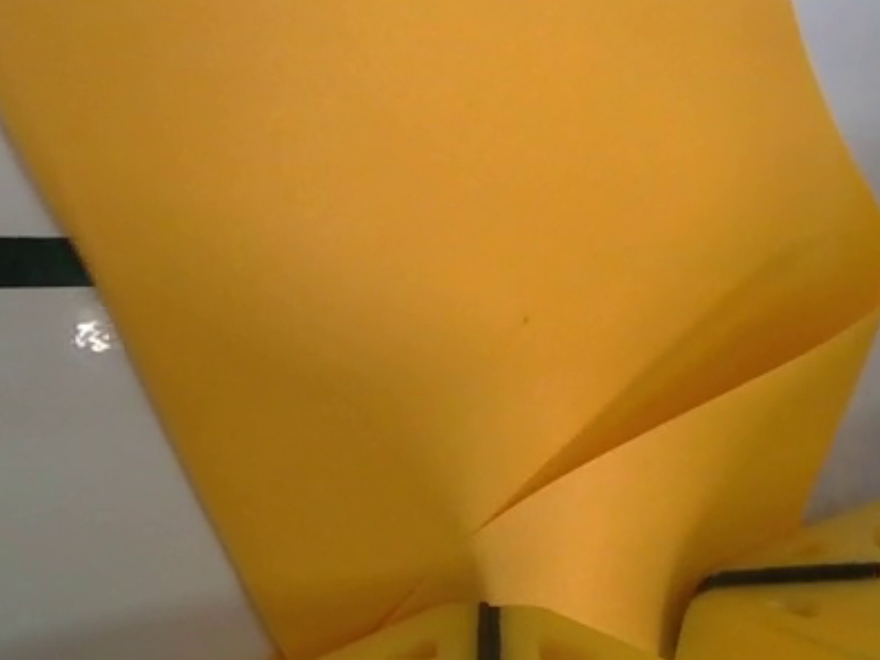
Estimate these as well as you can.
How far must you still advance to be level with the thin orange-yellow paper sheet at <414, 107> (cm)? approx. 2.0cm
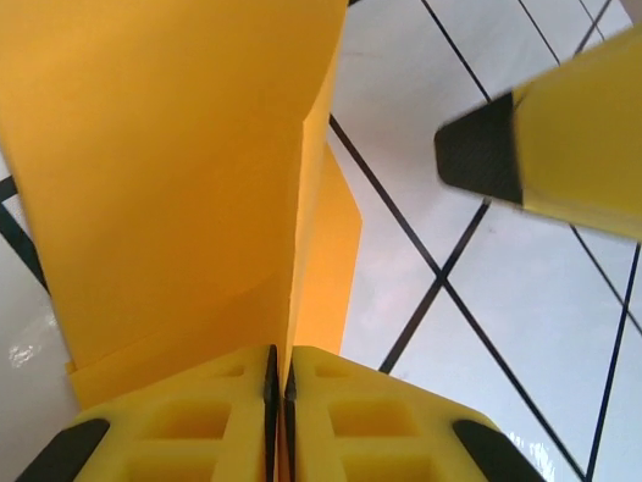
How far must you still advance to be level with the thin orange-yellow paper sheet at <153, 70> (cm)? approx. 6.2cm
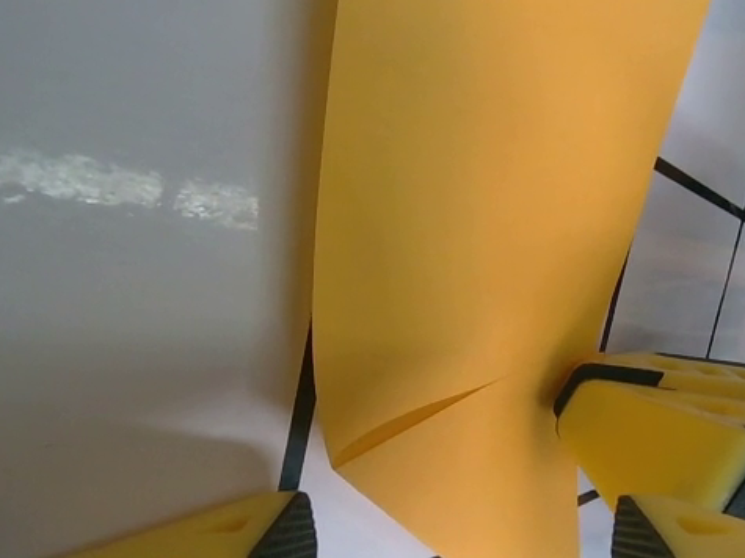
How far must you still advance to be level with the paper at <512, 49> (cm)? approx. 4.1cm
